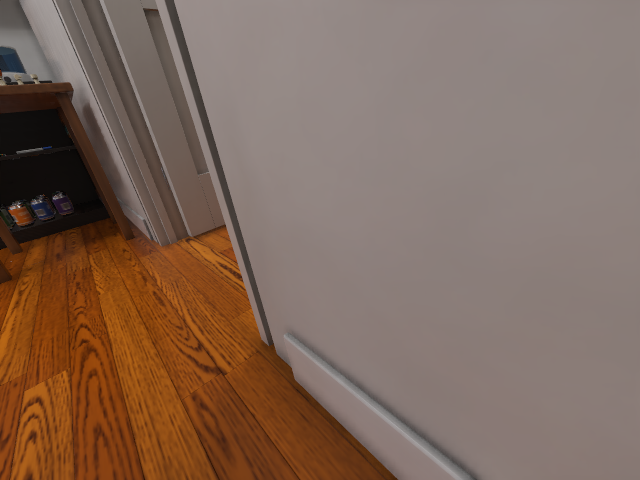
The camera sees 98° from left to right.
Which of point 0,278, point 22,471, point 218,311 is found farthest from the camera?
point 0,278

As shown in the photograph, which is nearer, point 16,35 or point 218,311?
point 218,311

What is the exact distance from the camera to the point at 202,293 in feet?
2.48

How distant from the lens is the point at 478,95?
13.0 cm

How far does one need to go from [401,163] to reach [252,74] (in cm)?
16.9

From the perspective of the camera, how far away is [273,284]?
15.89 inches

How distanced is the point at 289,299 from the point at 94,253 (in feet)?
3.96

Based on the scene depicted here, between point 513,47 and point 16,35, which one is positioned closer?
point 513,47

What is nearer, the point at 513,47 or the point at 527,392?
the point at 513,47

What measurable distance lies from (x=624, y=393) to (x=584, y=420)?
0.03m

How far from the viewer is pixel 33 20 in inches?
55.68

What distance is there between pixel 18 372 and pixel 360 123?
847 mm

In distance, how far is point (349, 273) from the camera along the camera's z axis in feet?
0.84

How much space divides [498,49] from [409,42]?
0.144 ft

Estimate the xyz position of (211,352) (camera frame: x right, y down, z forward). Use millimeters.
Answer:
(-215, 223, 551)

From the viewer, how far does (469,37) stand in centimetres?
12.4

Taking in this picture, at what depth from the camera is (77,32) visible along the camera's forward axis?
0.84m

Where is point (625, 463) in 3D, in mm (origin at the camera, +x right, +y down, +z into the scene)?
(158, 116, 144)

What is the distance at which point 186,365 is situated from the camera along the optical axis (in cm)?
53.0

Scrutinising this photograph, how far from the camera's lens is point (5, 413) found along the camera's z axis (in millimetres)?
492

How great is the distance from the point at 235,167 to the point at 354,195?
0.20 metres

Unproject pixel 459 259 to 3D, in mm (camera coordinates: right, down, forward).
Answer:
(85, 12, 169)

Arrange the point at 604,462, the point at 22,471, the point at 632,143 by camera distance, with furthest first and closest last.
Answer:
the point at 22,471, the point at 604,462, the point at 632,143
